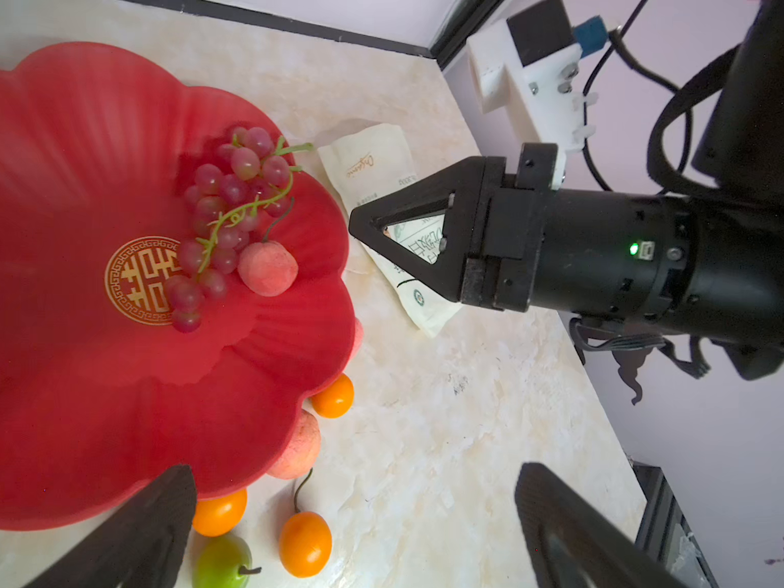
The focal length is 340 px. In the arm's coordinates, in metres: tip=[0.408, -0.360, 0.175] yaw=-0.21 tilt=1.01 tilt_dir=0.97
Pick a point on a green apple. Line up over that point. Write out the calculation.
Green apple: pixel (223, 571)
Spot straight below the gripper: (240, 477)
Error right in the picture ≈ 0.004 m
Error up in the picture ≈ -0.043 m
Picture right, in the arm's axes = (cos(yaw), sin(yaw)) = (cos(-0.21), sin(-0.21)) = (0.978, -0.208)
Picture up, in the arm's axes = (-sin(yaw), cos(yaw)) = (0.208, 0.978)
Move = error right × picture right + error up × picture up = 0.004 × (0.978, -0.208) + (-0.043) × (0.208, 0.978) = (-0.005, -0.043) m
New position = tip + move = (0.408, -0.360) + (-0.005, -0.043) = (0.403, -0.403) m
Distance to move = √((-0.005)² + (-0.043)²) = 0.043 m
Lined up to begin with (within 0.02 m)? 0.043 ≥ 0.02, so no
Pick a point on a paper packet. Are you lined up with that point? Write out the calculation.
Paper packet: pixel (366, 163)
Spot straight below the gripper: (240, 477)
Error right in the picture ≈ 0.099 m
Error up in the picture ≈ 0.263 m
Picture right, in the arm's axes = (cos(yaw), sin(yaw)) = (cos(-0.21), sin(-0.21)) = (0.978, -0.208)
Picture up, in the arm's axes = (-sin(yaw), cos(yaw)) = (0.208, 0.978)
Move = error right × picture right + error up × picture up = 0.099 × (0.978, -0.208) + 0.263 × (0.208, 0.978) = (0.152, 0.237) m
New position = tip + move = (0.408, -0.360) + (0.152, 0.237) = (0.560, -0.123) m
Distance to move = √(0.152² + 0.237²) = 0.282 m
Lined up (within 0.02 m)? 0.282 ≥ 0.02, so no
